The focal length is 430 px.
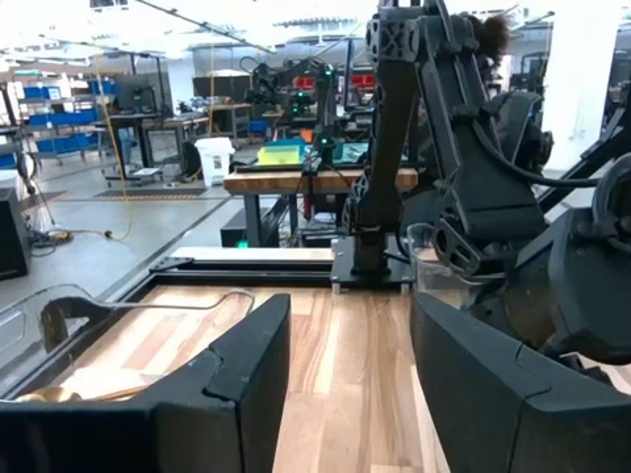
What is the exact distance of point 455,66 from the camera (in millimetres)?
366

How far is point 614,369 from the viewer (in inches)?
17.96

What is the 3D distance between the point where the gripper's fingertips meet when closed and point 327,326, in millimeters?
477

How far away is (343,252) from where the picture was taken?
76.5 centimetres

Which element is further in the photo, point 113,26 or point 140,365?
point 113,26

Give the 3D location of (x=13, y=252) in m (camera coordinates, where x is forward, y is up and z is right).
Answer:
(3.031, -0.119, -2.171)

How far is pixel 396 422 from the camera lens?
400mm

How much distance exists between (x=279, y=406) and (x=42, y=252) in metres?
4.036

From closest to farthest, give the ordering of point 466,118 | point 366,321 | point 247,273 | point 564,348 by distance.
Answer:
point 564,348, point 466,118, point 366,321, point 247,273

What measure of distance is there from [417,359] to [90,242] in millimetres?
4051

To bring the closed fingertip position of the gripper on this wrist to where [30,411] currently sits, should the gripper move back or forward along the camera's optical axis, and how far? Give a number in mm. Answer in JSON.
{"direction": "back", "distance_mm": 75}

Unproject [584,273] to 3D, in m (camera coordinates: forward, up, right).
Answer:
(0.224, -0.020, 0.143)

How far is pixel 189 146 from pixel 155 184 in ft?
2.145

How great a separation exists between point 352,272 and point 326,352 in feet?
0.644

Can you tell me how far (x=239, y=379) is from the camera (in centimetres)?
6.3

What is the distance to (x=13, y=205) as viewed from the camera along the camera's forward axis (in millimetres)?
3033

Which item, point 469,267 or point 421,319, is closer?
point 421,319

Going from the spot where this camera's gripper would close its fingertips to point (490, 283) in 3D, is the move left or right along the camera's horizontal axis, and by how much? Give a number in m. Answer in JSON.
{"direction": "right", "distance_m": 0.107}

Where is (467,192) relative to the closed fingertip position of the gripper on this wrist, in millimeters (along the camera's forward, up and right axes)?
(211, 53, 104)

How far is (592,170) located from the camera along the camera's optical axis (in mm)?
587

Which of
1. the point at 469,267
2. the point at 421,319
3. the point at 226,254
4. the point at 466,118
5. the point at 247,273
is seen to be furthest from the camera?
the point at 226,254

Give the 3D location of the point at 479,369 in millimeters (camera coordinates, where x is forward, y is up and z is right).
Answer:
(70, -22, 27)

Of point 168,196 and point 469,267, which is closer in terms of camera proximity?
point 469,267

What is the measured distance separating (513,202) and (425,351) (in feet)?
0.864

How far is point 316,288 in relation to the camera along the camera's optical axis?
69.0 centimetres

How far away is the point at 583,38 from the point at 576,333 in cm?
537.6

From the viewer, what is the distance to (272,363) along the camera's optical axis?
78 mm
